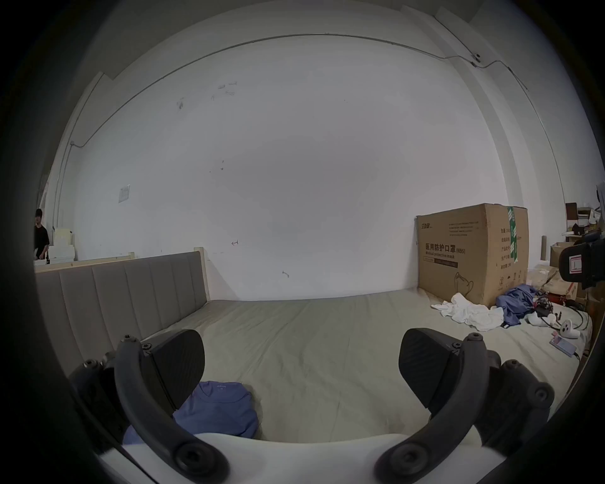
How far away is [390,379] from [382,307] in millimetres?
527

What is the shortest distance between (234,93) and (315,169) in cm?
107.8

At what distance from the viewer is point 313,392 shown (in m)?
0.348

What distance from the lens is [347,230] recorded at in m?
1.119

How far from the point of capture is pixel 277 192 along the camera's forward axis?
113.8 cm

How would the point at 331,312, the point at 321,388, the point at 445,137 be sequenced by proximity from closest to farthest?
the point at 321,388 → the point at 331,312 → the point at 445,137

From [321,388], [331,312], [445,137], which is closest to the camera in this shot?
[321,388]

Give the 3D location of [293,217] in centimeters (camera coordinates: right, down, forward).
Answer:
(-5.8, -16.3, 113.6)

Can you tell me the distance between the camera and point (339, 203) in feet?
3.667

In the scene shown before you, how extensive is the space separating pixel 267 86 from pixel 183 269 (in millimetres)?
1558

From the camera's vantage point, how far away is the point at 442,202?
1.068 m

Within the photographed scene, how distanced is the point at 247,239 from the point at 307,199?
0.479m

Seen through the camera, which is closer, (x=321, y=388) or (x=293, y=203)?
(x=321, y=388)

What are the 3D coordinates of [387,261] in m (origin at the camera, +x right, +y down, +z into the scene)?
(0.567, 0.125, 1.108)

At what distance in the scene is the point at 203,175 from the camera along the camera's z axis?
3.822 ft

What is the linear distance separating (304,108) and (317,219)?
0.874 m

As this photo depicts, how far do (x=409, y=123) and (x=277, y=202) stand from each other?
4.079 feet

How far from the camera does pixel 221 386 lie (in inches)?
13.73

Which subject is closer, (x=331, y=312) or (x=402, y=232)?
(x=331, y=312)

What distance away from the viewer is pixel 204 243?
3.854 feet

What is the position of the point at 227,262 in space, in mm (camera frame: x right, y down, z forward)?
(-520, 141, 1168)

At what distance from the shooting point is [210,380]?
1.213 ft
